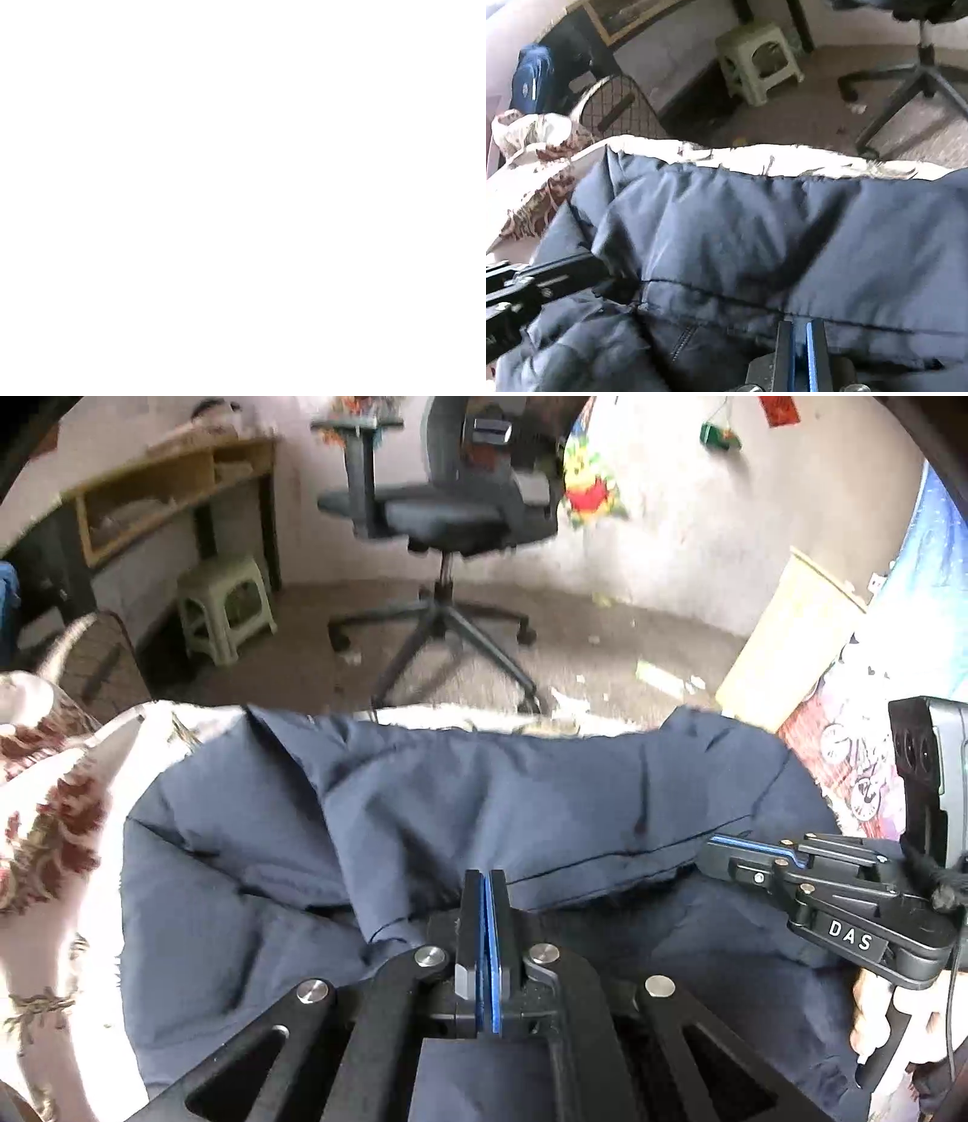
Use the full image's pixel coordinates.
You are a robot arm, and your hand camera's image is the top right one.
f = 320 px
Query: Work out how far the puffy navy quilted jacket located at x=895, y=253 is from the camera's viewpoint.
(A) 0.415 m
(B) 0.118 m
(C) 0.221 m
(D) 0.777 m
Result: B
Query: Work out how far point x=748, y=317 is from the camera's viewpoint.
(A) 0.088 m
(B) 0.386 m
(C) 0.144 m
(D) 0.236 m
Result: C
Query: Work out how far point x=833, y=166 is from the camera's viewpoint.
(A) 0.147 m
(B) 0.087 m
(C) 0.248 m
Result: C
Query: Work out how far point x=675, y=134 is from the camera's viewpoint.
(A) 1.378 m
(B) 2.579 m
Result: A
Query: Work out how far point x=954, y=303 is from the camera's viewpoint.
(A) 0.362 m
(B) 0.097 m
(C) 0.150 m
(D) 0.233 m
Result: B
Query: Work out how far point x=809, y=66 is from the camera's viewpoint.
(A) 0.321 m
(B) 1.436 m
(C) 0.679 m
Result: B
